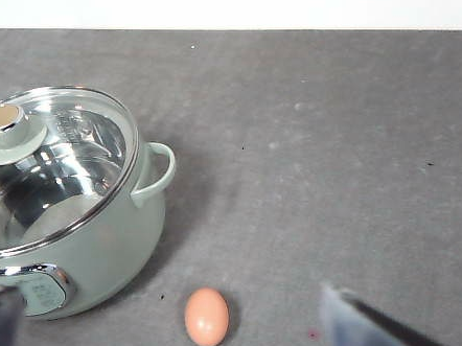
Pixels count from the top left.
1. If one arm comes in from the left edge of the photo and another from the right, which arm is farther from the pot handle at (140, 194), left or right?
right
2. If this photo were rotated a quarter turn anticlockwise, which part would the pot handle end up in, top or bottom?
bottom
